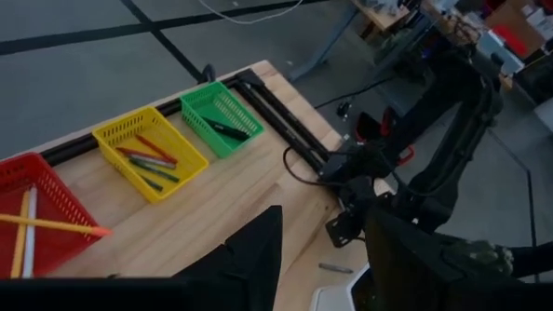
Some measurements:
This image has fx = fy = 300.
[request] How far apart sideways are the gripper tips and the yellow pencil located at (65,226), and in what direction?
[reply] left 308 mm
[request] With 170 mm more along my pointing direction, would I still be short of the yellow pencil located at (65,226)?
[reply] yes
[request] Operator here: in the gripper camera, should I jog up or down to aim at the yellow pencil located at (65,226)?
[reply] down
